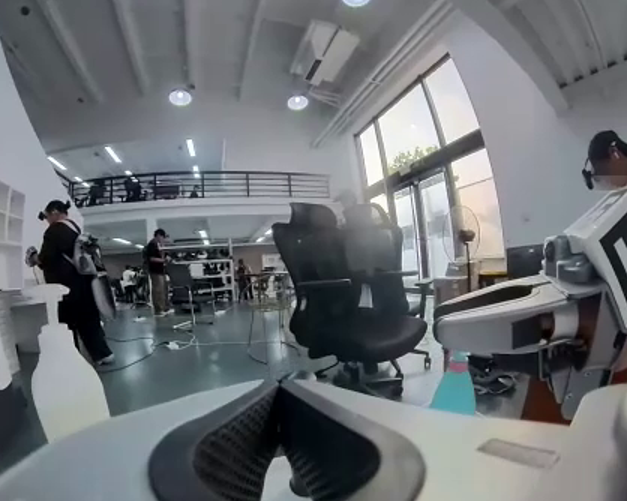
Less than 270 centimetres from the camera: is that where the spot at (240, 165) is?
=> No.
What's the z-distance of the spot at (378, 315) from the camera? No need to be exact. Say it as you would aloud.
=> One hundred twenty-five centimetres.
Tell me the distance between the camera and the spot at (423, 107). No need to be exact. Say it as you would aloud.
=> Four hundred twelve centimetres.
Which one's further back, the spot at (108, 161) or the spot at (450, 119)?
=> The spot at (108, 161).
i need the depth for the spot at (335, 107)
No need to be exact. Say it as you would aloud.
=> Six hundred two centimetres.
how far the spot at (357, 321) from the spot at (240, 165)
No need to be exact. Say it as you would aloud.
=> Five hundred ninety-seven centimetres.
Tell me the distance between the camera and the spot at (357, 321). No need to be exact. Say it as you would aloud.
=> One hundred eleven centimetres.
